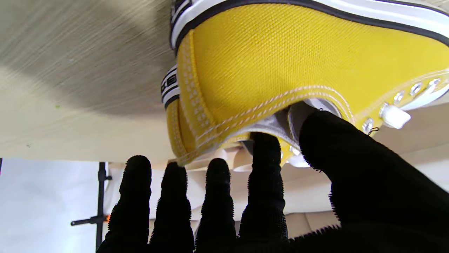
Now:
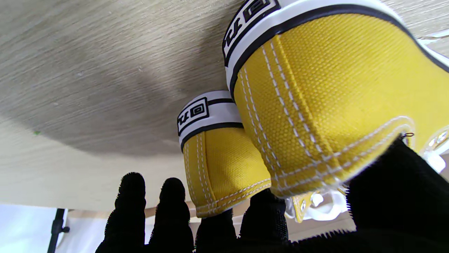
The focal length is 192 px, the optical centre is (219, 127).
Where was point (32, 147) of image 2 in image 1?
[58, 117]
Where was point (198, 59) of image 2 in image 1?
[161, 36]
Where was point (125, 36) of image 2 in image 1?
[93, 27]
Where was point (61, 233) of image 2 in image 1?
[106, 180]
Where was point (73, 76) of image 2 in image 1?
[67, 62]
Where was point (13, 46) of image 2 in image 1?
[15, 47]
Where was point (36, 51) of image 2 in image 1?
[32, 48]
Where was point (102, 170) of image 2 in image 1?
[119, 130]
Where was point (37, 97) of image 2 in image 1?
[47, 81]
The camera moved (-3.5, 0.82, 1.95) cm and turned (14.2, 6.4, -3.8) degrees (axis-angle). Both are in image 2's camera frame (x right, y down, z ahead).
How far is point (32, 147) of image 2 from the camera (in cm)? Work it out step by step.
Match in image 1: (58, 117)
Lens distortion: small
With the camera's turn undone = (58, 117) rotated by (-14.2, -6.4, 3.8) degrees = (15, 154)
Parallax in x = 15 − 32 = -17 px
Pixels from centre = 15 − 219 = -204 px
Depth = (focal length × move right − pixels from centre × move ahead) ÷ parallax = (192 × (-3.5) − (-204) × 1.95) ÷ (-17) = (-672 − (-397.8)) ÷ (-17) = -274.2 ÷ (-17) = 16.1 cm
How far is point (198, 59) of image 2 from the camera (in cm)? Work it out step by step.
Match in image 1: (161, 36)
Lens distortion: small
With the camera's turn undone = (161, 36) rotated by (-14.2, -6.4, 3.8) degrees = (147, 83)
Parallax in x = 147 − 198 = -51 px
Pixels from centre = 147 − 219 = -72 px
Depth = (focal length × move right − pixels from centre × move ahead) ÷ parallax = (192 × (-3.5) − (-72) × 1.95) ÷ (-51) = (-672 − (-140.4)) ÷ (-51) = -531.6 ÷ (-51) = 10.4 cm
